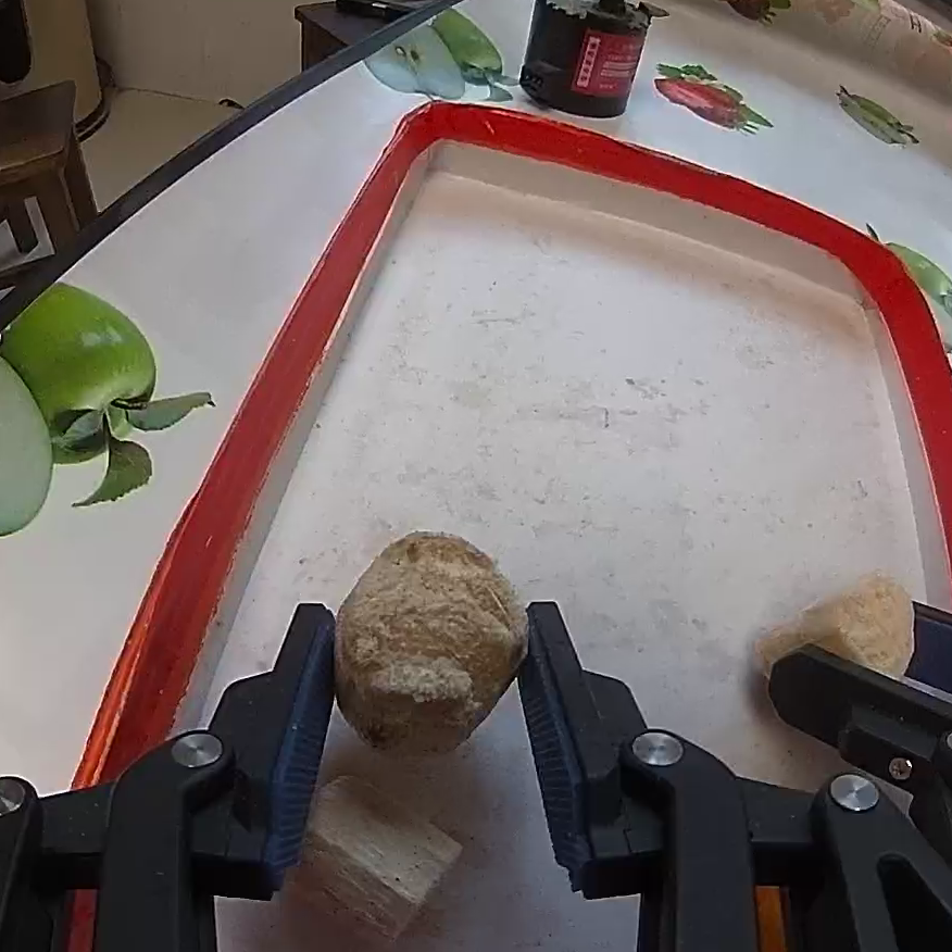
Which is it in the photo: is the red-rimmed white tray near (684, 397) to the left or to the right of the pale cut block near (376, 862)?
right
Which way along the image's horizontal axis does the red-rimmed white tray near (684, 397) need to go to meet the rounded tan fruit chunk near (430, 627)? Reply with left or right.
left
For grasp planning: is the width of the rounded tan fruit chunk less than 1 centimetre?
no
